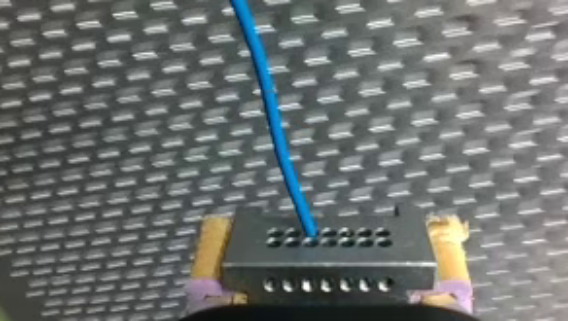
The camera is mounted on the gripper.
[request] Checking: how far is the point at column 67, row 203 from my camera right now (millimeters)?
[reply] 358 mm
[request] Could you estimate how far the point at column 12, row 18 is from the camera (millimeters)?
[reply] 288 mm
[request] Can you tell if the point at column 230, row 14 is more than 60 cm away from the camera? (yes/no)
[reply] No
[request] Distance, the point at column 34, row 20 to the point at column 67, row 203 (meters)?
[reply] 0.118 m
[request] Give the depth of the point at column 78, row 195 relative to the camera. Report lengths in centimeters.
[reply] 35.1 cm
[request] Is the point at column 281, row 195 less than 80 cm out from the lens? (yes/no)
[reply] Yes
